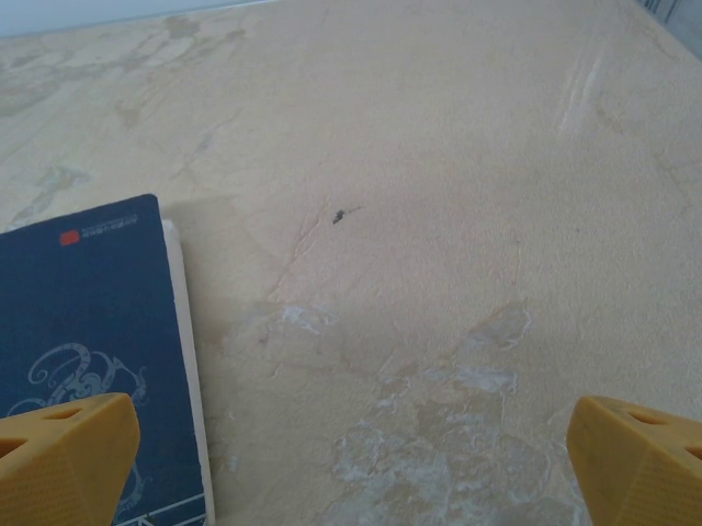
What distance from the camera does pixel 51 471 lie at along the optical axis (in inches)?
2.82

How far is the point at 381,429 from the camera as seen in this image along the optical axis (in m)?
0.145

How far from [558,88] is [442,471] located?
0.740 feet

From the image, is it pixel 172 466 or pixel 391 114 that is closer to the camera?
pixel 172 466

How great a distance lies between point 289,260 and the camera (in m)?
0.192

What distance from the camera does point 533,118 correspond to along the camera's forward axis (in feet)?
0.777

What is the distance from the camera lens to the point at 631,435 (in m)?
0.071

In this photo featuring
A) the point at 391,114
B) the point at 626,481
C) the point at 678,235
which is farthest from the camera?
the point at 391,114

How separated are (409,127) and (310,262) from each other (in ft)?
0.343

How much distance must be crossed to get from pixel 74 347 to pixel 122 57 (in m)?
0.269

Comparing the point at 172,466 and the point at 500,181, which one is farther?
the point at 500,181

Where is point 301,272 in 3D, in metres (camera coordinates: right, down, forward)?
(-0.023, 0.005, 0.188)

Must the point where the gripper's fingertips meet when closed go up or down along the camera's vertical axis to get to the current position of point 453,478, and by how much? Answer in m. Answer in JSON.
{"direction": "down", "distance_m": 0.033}

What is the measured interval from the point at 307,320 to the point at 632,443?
121mm

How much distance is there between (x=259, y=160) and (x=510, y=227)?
0.136 metres

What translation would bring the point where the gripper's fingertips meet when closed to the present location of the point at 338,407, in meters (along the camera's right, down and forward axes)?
(-0.006, 0.016, 0.057)

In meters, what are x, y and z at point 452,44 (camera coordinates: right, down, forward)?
(0.068, -0.150, 0.292)

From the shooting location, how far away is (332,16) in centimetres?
33.3

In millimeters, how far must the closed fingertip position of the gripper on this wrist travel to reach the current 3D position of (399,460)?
55

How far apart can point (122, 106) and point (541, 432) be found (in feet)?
0.998

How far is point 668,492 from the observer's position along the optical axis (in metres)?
0.063

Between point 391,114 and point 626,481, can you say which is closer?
point 626,481

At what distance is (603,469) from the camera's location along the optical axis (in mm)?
80

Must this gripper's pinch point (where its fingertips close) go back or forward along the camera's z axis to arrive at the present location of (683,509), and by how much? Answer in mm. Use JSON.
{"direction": "back", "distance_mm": 33}

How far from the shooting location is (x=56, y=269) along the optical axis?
0.546ft

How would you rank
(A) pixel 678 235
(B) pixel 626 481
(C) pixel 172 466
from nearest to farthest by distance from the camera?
1. (B) pixel 626 481
2. (C) pixel 172 466
3. (A) pixel 678 235

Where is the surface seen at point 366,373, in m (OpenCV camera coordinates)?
(0.005, 0.041, 0.157)
